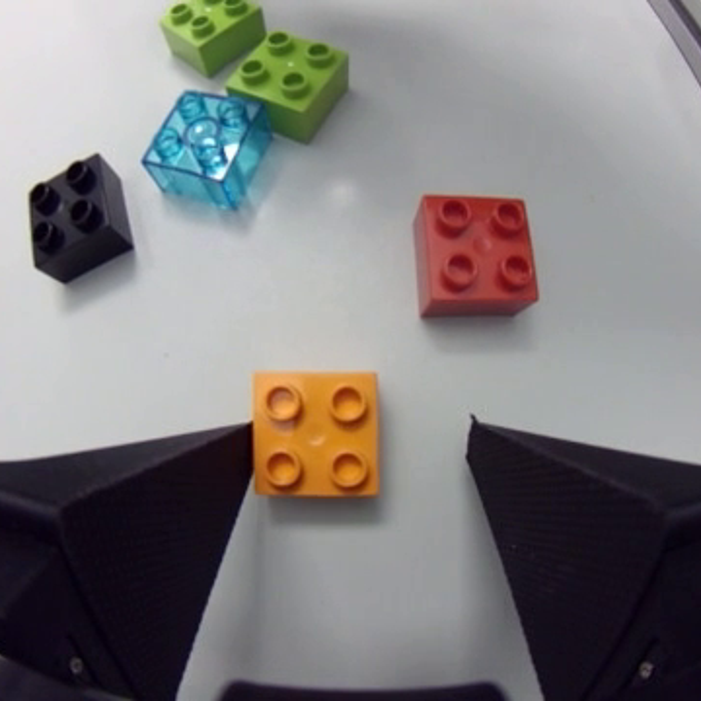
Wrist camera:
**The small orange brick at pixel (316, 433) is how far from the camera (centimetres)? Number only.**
11

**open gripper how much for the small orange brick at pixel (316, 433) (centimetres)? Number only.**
3

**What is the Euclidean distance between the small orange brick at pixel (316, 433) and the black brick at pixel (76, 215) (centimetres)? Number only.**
10

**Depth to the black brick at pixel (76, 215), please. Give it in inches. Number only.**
5

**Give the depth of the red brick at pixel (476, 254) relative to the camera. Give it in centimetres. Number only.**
12

